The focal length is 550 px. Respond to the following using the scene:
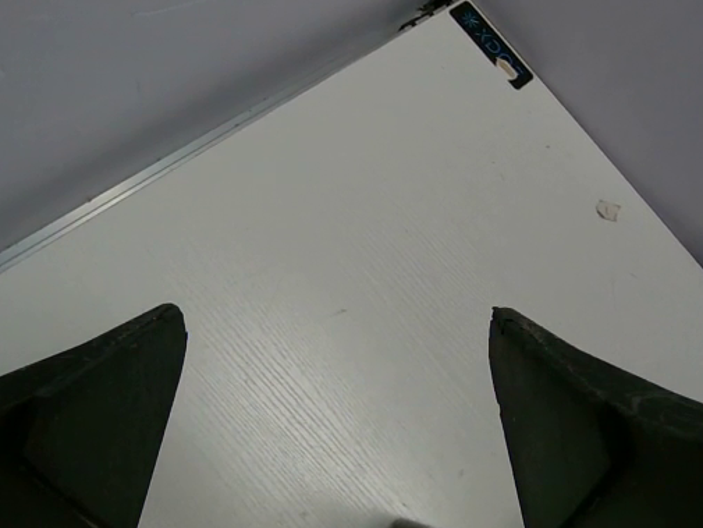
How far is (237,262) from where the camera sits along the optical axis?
416mm

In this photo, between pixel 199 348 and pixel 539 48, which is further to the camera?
pixel 539 48

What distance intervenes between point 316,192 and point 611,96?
1.066 ft

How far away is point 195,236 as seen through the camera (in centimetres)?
41.2

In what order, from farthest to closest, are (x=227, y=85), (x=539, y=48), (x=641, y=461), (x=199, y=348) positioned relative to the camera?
(x=539, y=48) > (x=227, y=85) > (x=199, y=348) > (x=641, y=461)

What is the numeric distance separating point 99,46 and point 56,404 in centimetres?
28.0

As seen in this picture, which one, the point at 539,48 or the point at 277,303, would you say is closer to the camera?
the point at 277,303

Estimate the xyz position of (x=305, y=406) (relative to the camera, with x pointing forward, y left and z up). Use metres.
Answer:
(0.399, 0.033, -0.103)

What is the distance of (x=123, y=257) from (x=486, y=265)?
0.982ft

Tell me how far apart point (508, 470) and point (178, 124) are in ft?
1.258

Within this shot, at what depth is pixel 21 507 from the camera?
3.09 inches

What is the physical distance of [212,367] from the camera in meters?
0.387

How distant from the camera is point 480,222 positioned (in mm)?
498

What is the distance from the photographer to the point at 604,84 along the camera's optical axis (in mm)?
542

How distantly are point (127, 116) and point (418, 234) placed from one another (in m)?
0.247

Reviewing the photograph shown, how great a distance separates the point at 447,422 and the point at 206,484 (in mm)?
185

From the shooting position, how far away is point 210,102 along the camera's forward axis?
17.74 inches

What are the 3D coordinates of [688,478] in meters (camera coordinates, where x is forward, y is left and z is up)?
(0.060, -0.037, -0.024)

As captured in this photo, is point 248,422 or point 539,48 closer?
point 248,422

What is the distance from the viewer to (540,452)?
10.8cm

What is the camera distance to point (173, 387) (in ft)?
0.469

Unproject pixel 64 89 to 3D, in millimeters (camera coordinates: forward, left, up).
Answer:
(316, 168, 102)

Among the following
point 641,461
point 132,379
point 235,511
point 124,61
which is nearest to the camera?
point 641,461
